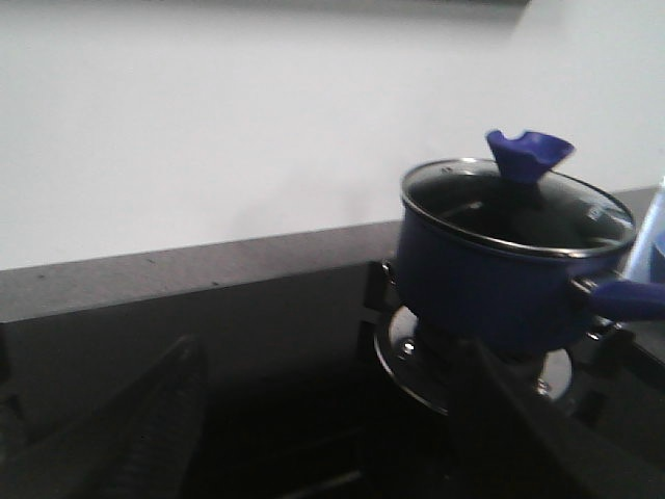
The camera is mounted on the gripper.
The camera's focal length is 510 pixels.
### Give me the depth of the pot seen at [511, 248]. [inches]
12.6

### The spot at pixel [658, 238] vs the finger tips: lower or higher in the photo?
higher

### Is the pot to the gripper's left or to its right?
right

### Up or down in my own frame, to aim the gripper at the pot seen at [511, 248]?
down

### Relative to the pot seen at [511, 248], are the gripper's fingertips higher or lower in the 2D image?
lower

